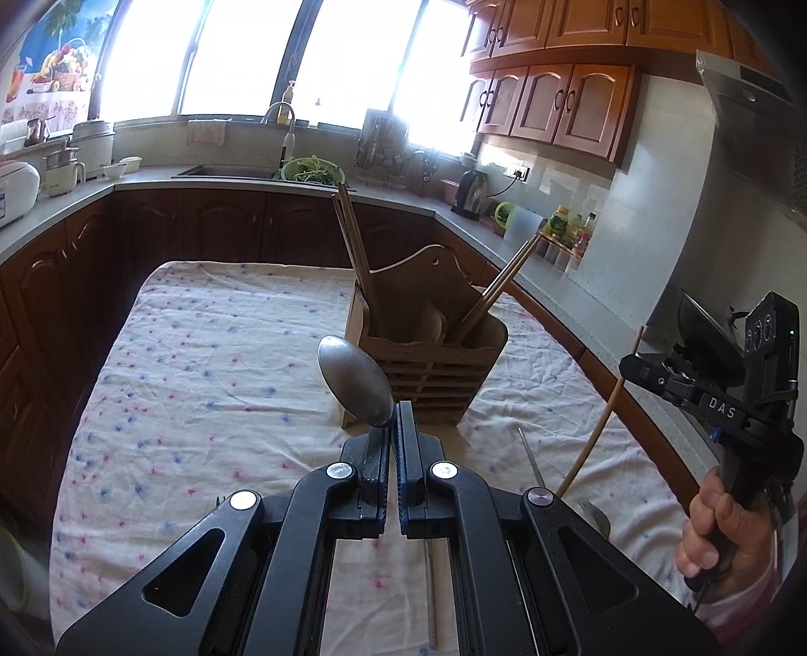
Of the pair the metal spoon and the fork, the one farther out is the fork.
Depth comparison of the wooden utensil holder and the metal chopstick: the farther is the metal chopstick.
The estimated width of the metal spoon is two centimetres.
The straight-line distance between the wooden utensil holder seen at [428, 363] and the flowered white cloth seen at [211, 363] is twenty-five centimetres.
